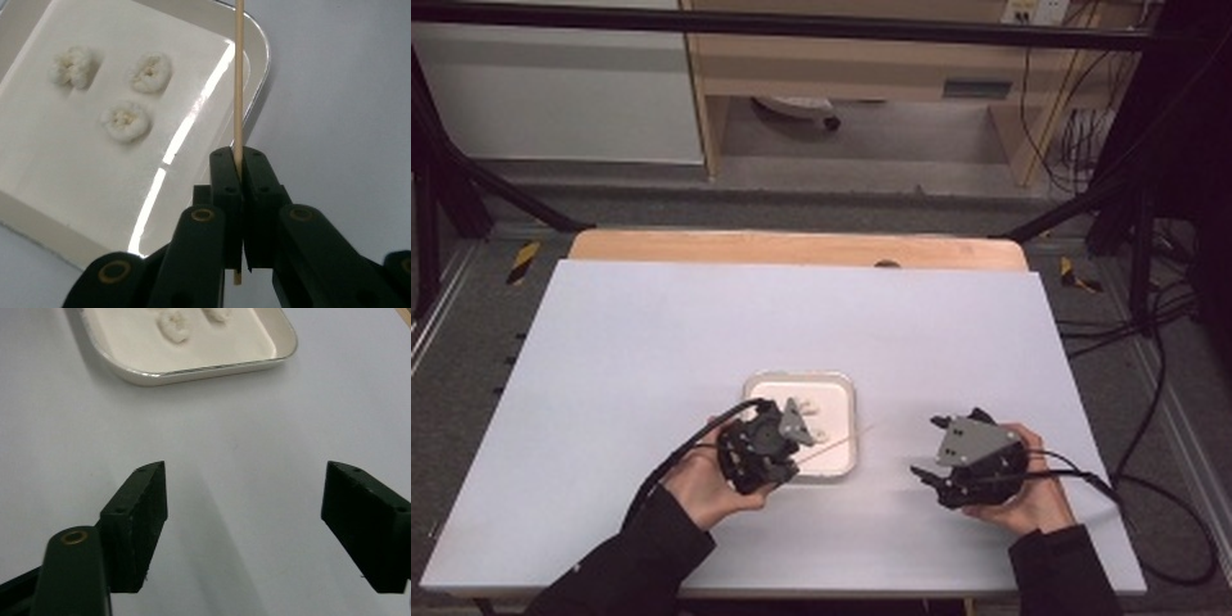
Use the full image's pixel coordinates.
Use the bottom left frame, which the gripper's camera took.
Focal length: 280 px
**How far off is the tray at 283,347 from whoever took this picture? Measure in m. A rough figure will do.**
approx. 0.22m

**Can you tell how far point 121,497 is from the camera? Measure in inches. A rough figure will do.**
approx. 3in

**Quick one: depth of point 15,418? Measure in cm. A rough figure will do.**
approx. 14cm

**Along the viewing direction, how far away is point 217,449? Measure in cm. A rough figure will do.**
approx. 17cm

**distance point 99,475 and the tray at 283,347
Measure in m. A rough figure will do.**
approx. 0.17m

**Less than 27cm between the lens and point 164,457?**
yes

